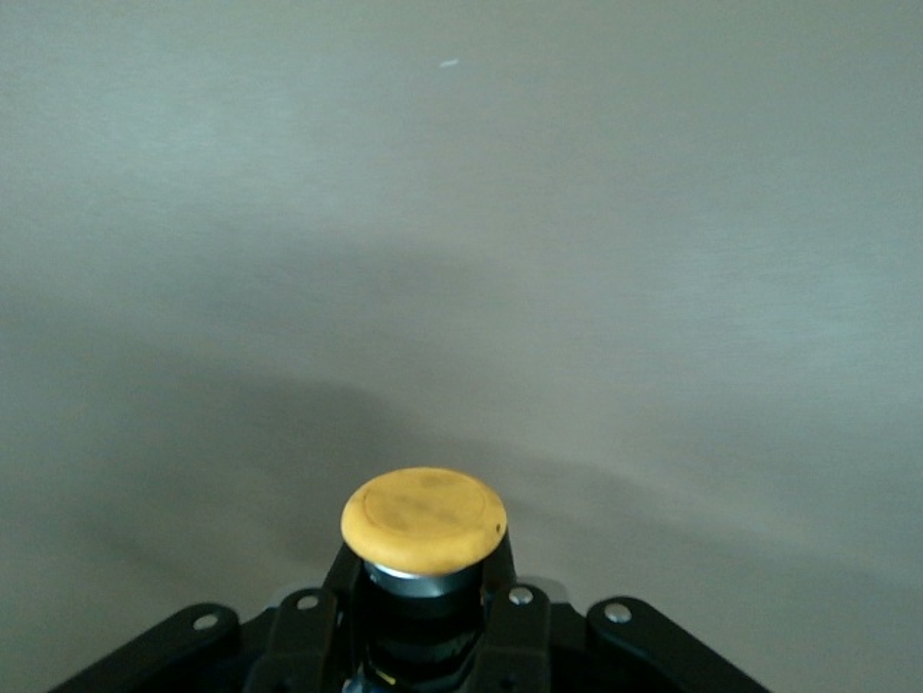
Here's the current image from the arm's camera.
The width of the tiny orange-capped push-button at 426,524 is 3.8 centimeters.
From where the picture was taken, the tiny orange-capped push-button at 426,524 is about 12.4 centimeters away.
